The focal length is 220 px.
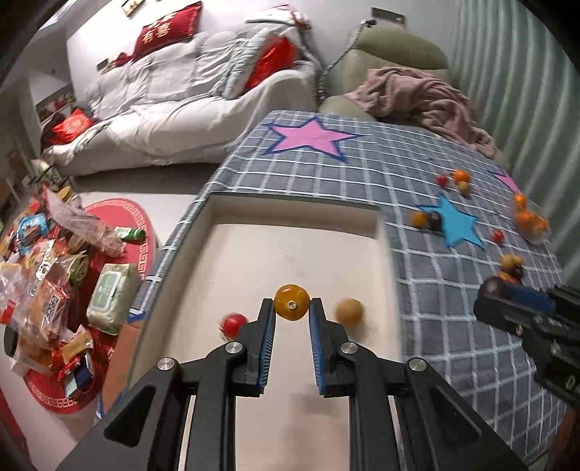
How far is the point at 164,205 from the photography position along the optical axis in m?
1.13

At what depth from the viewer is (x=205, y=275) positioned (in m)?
0.22

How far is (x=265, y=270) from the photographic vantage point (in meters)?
0.23

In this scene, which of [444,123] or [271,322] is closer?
[271,322]

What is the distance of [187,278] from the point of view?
8.33 inches

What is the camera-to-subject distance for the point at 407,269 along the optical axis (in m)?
0.23

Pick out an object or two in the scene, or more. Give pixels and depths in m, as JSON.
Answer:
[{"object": "orange fruit", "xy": [290, 302], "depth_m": 0.113}, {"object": "tray", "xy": [290, 206], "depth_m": 0.257}]

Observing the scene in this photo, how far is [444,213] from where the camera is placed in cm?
29.1

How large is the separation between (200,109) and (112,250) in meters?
0.84

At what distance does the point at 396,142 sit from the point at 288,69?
906 millimetres

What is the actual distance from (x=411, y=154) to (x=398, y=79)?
2.037ft

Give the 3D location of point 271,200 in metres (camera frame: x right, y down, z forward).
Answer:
(-0.024, -0.055, 0.256)

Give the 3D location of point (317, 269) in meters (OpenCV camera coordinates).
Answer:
(0.026, 0.022, 0.225)

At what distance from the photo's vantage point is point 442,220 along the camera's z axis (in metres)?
0.26

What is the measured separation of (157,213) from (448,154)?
52.95 inches

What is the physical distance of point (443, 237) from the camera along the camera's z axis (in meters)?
0.26

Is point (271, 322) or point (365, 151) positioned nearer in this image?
point (271, 322)
